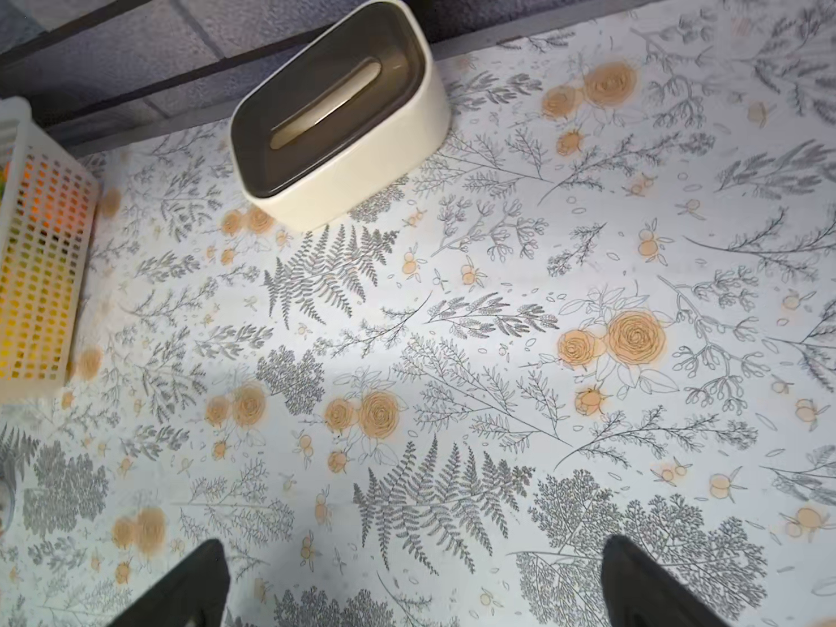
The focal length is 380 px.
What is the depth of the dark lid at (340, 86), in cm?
32.4
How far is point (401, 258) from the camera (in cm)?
36.4
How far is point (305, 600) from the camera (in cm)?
34.0
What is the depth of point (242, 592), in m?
0.362
